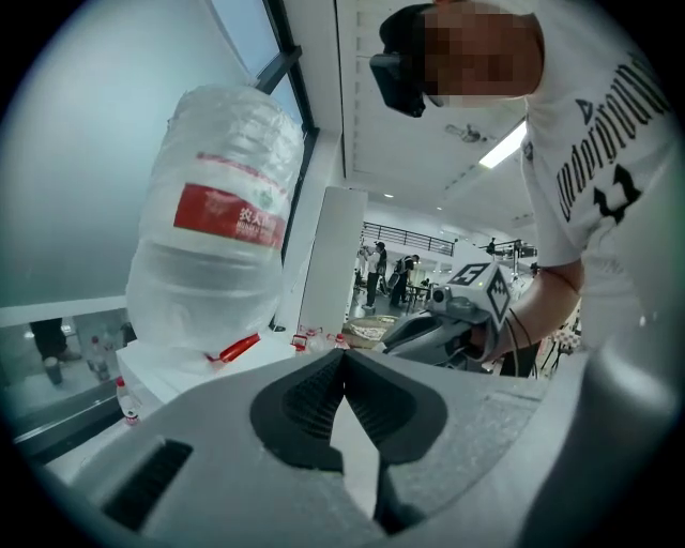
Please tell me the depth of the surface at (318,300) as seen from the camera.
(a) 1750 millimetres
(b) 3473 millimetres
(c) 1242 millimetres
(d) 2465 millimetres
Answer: (a)
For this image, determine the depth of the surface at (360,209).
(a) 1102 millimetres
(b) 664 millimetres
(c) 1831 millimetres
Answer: (c)
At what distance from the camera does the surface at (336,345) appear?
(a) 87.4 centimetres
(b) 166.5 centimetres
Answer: (b)
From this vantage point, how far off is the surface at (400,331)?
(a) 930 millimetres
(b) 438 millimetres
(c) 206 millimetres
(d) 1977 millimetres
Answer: (c)
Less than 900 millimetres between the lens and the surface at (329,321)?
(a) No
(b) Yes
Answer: (a)
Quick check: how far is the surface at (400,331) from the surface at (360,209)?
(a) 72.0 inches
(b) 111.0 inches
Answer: (a)
